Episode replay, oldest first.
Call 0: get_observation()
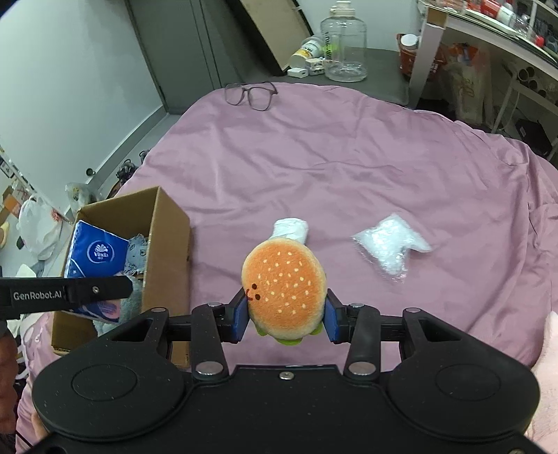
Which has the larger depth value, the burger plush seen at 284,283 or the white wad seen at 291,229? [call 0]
The white wad, I'd say.
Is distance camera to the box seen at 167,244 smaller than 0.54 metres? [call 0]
Yes
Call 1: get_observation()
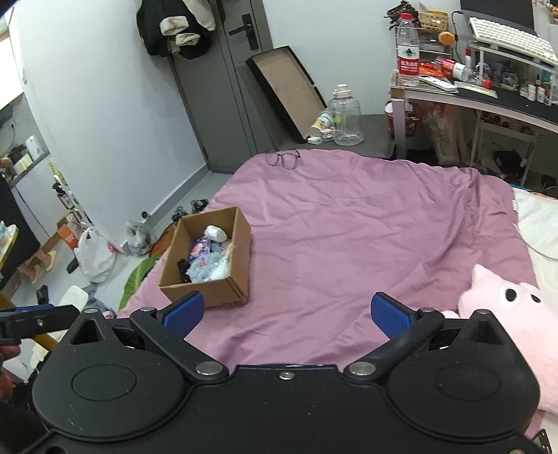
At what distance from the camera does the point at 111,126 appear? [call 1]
It's about 1.191 metres away.
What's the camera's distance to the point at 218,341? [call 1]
It's 0.440 metres away.
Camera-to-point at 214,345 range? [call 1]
It's 0.436 metres away.
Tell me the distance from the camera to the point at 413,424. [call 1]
Close to 0.036 metres.
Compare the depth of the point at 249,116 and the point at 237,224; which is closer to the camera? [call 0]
The point at 237,224, by the look of it.
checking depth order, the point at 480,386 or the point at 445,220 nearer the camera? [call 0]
Going with the point at 480,386.
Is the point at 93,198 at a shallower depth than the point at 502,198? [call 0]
No
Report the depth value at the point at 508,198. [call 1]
About 0.503 metres.
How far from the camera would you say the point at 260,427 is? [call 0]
That's 0.039 metres.
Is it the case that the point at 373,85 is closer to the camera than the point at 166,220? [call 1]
Yes
